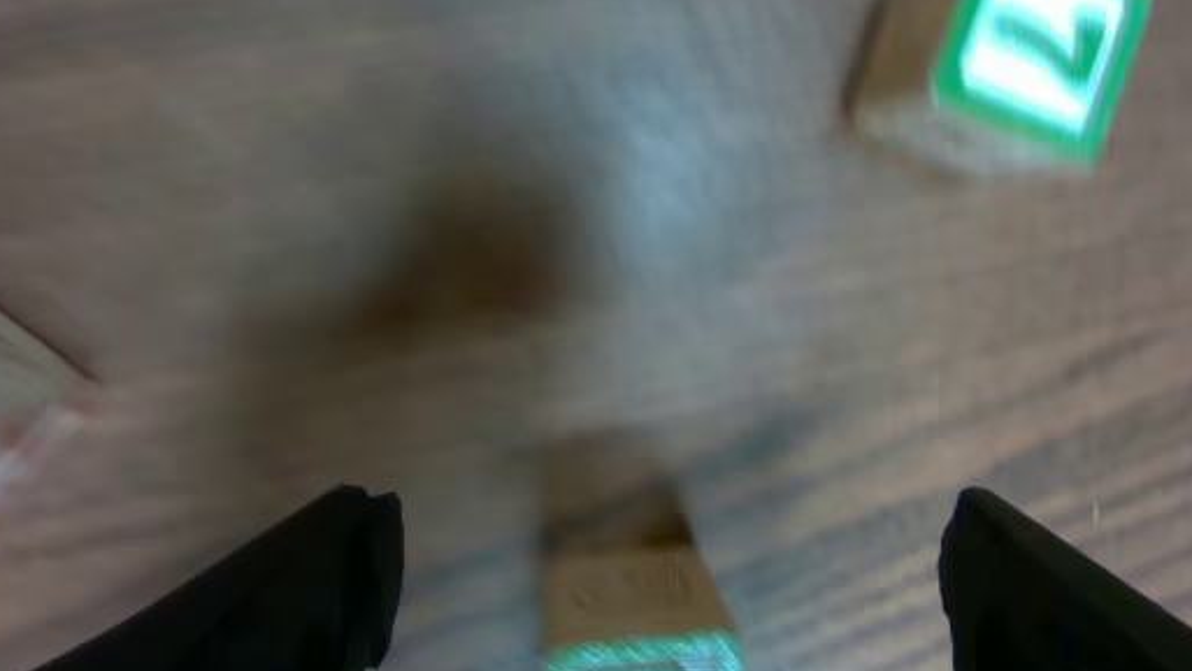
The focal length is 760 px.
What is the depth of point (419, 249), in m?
0.134
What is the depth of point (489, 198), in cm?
13.5
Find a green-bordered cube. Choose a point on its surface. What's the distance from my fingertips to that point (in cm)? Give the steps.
Where the fingertips would meet: pixel (637, 532), depth ~ 9.5 cm
Green-bordered cube: pixel (1004, 45), depth ~ 11.4 cm
Forward = object depth - fingertip depth = 11.4 - 9.5 = 1.9 cm
Right of the fingertips ~ 5.5 cm
Down from the fingertips ~ -6.7 cm
Total distance = sqrt(forward**2 + right**2 + down**2) = sqrt(1.9**2 + 5.5**2 + (-6.7)**2) = 8.9 cm
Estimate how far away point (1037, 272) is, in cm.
15.1
